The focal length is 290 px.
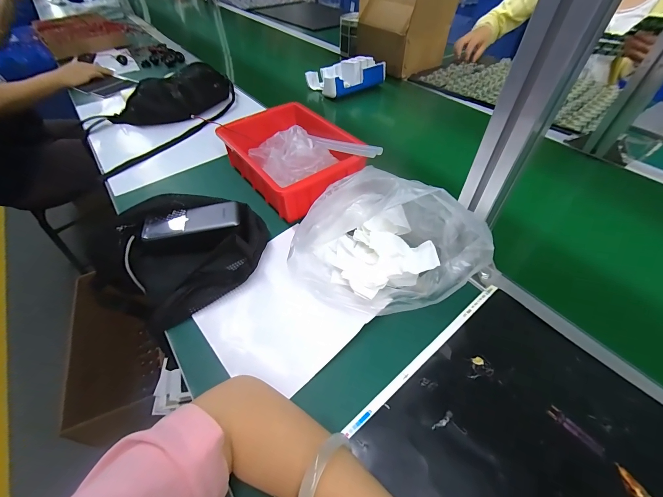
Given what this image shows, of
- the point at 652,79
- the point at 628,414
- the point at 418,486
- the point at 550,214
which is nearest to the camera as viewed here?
the point at 418,486

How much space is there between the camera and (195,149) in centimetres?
66.5

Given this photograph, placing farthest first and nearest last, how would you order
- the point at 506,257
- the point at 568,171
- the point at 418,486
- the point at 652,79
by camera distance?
the point at 506,257 > the point at 568,171 > the point at 652,79 > the point at 418,486

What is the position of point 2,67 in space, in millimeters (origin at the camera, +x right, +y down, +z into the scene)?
(-1029, -567, 920)

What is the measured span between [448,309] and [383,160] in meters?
0.785

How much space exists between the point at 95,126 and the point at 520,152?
0.828 metres

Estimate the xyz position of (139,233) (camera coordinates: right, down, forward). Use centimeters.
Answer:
(-25.0, -2.0, 38.4)

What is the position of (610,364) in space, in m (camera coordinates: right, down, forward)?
(0.300, 0.125, 0.316)

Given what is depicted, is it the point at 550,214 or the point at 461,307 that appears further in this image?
the point at 550,214

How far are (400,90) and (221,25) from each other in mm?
1284

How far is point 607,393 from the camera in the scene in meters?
0.298

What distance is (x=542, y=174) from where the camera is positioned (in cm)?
67.1

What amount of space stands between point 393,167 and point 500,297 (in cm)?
78.3

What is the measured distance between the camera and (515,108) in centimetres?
25.3

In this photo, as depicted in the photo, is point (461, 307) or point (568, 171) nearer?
point (461, 307)

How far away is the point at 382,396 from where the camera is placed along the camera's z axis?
0.989 ft

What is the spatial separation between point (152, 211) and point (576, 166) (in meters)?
0.801

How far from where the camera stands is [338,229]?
415 millimetres

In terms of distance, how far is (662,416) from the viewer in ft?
0.924

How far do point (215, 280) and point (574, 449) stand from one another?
16.74 inches

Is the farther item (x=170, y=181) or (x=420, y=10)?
(x=420, y=10)

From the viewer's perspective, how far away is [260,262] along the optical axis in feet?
1.358

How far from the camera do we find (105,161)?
598 millimetres
